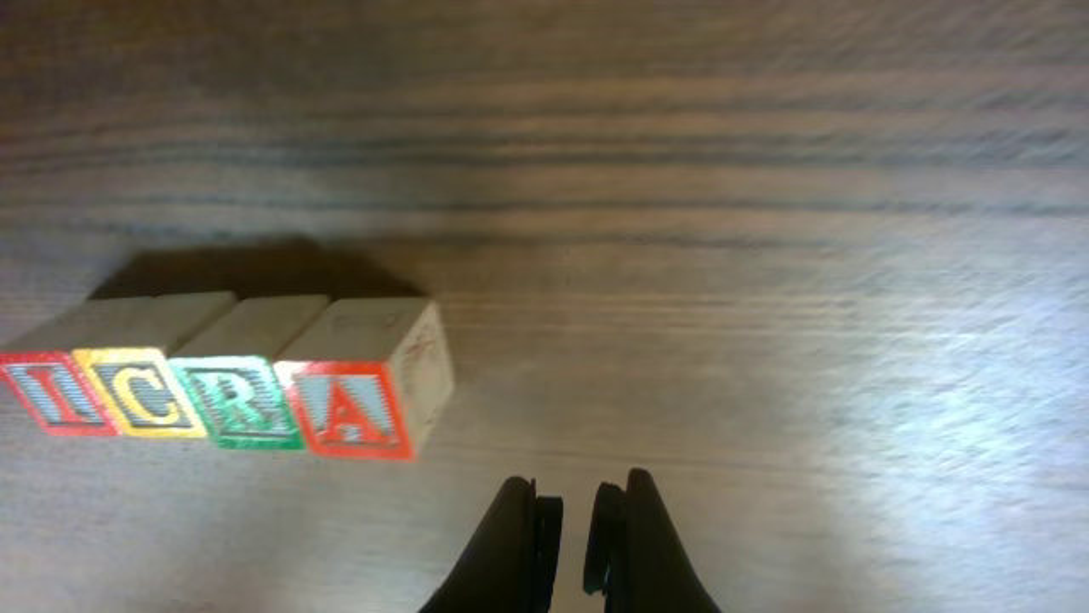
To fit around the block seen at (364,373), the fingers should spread 4.6 cm.
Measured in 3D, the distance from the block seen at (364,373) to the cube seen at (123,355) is 6.9 cm.
